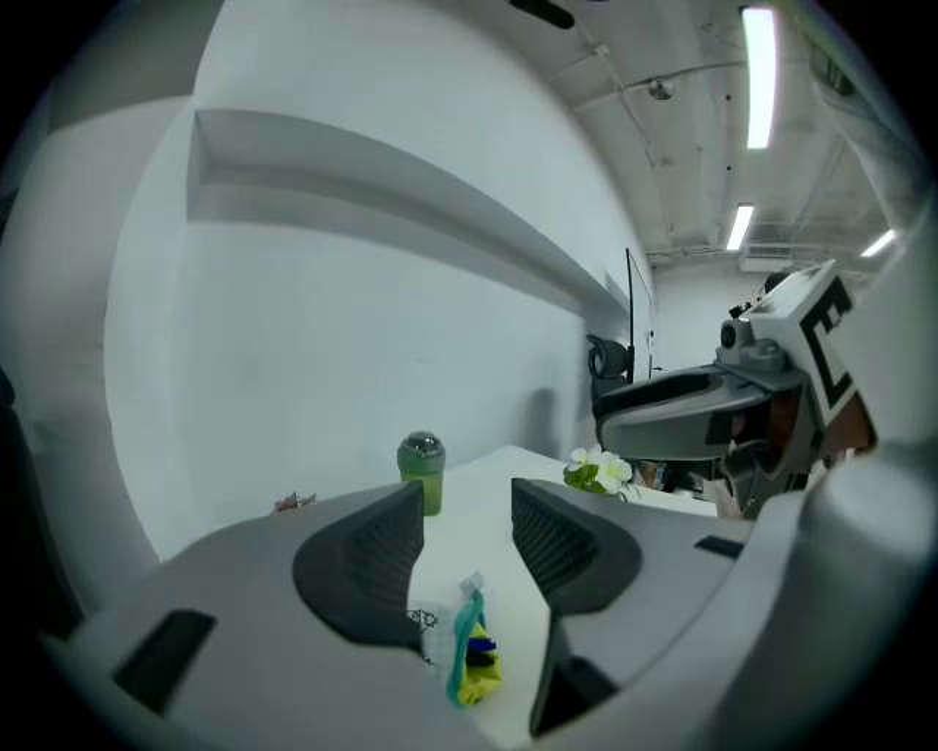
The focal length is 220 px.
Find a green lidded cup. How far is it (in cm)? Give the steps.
Pixel: (419, 471)
Edges: (400, 473), (443, 473)
Apparent size = 443 − 400 = 43 px
Real size ≈ 7.3 cm
Depth = focal length × real size / apparent size = 220 × 7.3 / 43 = 37.3 cm
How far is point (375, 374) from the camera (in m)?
0.505
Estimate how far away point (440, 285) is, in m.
0.605
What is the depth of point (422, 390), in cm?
59.0
